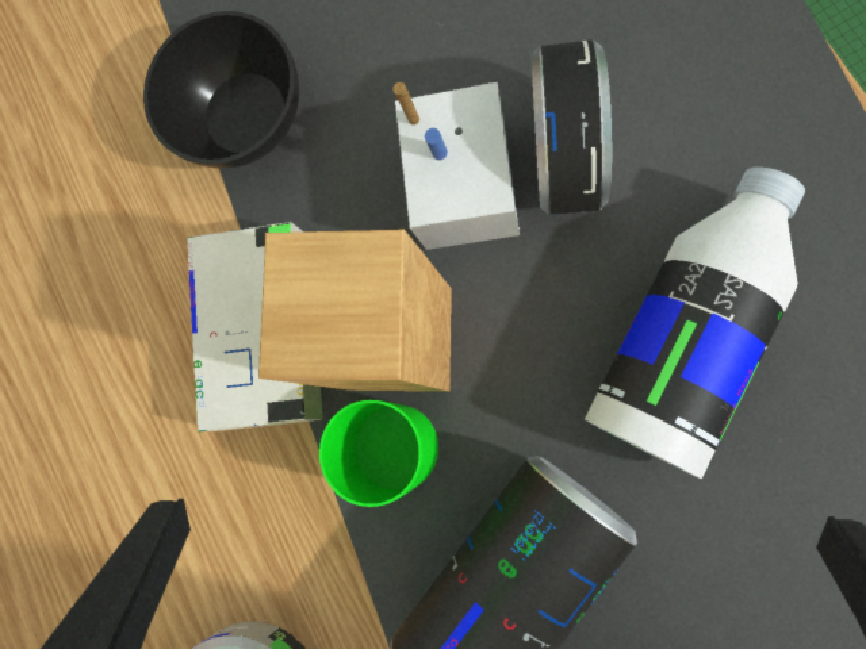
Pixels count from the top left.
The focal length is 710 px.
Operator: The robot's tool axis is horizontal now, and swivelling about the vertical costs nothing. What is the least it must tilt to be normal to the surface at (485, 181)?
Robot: 90 degrees
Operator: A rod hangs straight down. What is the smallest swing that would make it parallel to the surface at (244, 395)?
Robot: 90 degrees
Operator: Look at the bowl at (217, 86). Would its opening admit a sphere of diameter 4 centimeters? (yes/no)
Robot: Yes
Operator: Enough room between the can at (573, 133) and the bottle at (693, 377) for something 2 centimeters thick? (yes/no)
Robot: Yes
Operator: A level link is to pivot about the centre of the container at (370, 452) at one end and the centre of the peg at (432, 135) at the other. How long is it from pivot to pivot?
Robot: 16 centimeters
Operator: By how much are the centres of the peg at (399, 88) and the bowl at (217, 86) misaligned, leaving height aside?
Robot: 12 centimeters
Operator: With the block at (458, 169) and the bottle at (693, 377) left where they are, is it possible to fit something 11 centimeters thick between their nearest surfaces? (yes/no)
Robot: No
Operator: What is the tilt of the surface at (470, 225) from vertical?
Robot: 0 degrees
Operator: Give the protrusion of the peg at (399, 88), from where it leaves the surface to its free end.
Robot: 4 centimeters
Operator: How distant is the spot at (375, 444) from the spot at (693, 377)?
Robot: 18 centimeters
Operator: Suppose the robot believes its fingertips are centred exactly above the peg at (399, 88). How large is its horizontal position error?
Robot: 18 centimeters
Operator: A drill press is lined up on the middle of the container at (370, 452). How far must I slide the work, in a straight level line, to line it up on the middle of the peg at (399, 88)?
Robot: 17 centimeters
